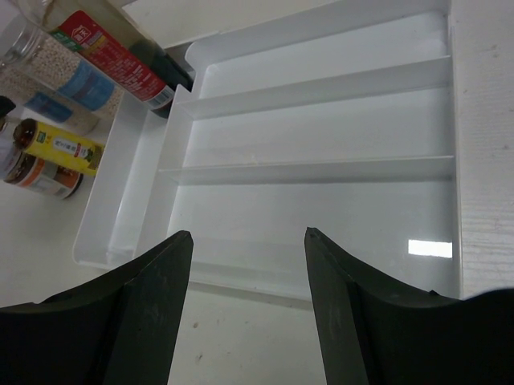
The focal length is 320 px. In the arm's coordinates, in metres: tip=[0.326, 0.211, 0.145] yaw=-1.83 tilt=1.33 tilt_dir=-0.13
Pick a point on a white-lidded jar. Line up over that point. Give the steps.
White-lidded jar: at (29, 50)
Where the gripper would land: (325, 276)
Error right in the picture ≈ -0.251 m
Error up in the picture ≈ 0.236 m
Picture right, in the arm's axes = (cos(yaw), sin(yaw)) = (cos(-1.83), sin(-1.83)) = (-0.256, -0.967)
Picture up, in the arm's axes = (-sin(yaw), cos(yaw)) = (0.967, -0.256)
Move = error right * picture right + error up * picture up = -0.251 * (-0.256, -0.967) + 0.236 * (0.967, -0.256) = (0.292, 0.182) m
New position = tip + move = (0.326, 0.211) + (0.292, 0.182) = (0.618, 0.393) m
Distance to move = sqrt(0.292^2 + 0.182^2) = 0.344 m
Lined up before the move (within 0.02 m)? 0.344 >= 0.02, so no
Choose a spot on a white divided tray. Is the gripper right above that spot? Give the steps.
White divided tray: at (315, 119)
Where the gripper would land: (325, 276)
Error right in the picture ≈ 0.007 m (measured parallel to the ground, though from here the point appears left of the landing spot)
Error up in the picture ≈ 0.142 m
Picture right, in the arm's axes = (cos(yaw), sin(yaw)) = (cos(-1.83), sin(-1.83)) = (-0.256, -0.967)
Picture up, in the arm's axes = (-sin(yaw), cos(yaw)) = (0.967, -0.256)
Move = error right * picture right + error up * picture up = 0.007 * (-0.256, -0.967) + 0.142 * (0.967, -0.256) = (0.136, -0.043) m
New position = tip + move = (0.326, 0.211) + (0.136, -0.043) = (0.462, 0.168) m
Distance to move = sqrt(0.136^2 + (-0.043)^2) = 0.143 m
Lined up (within 0.02 m)? 0.143 >= 0.02, so no
